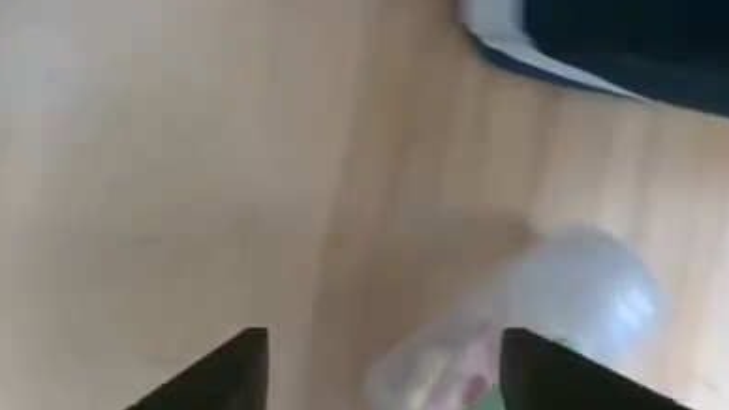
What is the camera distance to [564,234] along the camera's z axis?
159 mm

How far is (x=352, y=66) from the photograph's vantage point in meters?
0.134

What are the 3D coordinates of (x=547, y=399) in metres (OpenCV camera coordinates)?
(0.026, 0.028, 0.088)

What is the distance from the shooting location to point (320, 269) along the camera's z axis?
0.138 metres

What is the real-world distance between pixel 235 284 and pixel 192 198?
0.021 metres

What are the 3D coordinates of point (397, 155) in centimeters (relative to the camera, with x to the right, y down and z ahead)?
(0.7, -1.1, 14.0)

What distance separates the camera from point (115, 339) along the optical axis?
4.90 inches

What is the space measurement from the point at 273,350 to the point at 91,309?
4.0 centimetres

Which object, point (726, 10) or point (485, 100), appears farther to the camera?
point (485, 100)

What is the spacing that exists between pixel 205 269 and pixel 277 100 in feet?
0.128

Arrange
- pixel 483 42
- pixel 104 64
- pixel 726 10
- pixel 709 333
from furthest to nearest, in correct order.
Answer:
pixel 709 333 > pixel 483 42 > pixel 104 64 > pixel 726 10

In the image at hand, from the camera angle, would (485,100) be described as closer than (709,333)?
Yes

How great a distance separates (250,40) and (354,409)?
0.287 ft

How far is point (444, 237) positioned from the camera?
0.147 meters

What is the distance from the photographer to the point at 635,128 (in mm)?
163

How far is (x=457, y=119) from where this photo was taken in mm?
145

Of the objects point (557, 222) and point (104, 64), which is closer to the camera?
point (104, 64)

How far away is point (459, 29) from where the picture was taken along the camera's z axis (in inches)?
5.59

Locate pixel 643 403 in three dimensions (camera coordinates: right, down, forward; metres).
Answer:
(0.034, 0.025, 0.075)

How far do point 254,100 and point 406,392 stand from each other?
0.078 m

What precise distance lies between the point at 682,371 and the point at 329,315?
11.1 centimetres

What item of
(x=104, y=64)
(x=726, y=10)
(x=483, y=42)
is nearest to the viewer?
(x=726, y=10)

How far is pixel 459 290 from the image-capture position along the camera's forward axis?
0.493 ft
